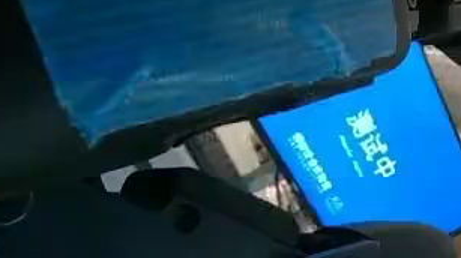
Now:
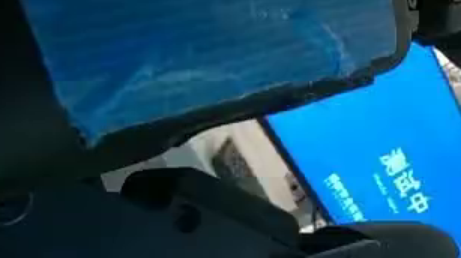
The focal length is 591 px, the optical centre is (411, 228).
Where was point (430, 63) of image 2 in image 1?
hidden
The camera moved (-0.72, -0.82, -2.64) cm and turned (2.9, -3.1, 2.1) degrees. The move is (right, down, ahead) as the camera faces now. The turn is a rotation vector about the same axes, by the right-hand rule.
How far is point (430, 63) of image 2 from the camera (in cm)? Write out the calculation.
In image 1: hidden, so can't triangulate
Estimated depth ≈ 108.0 cm
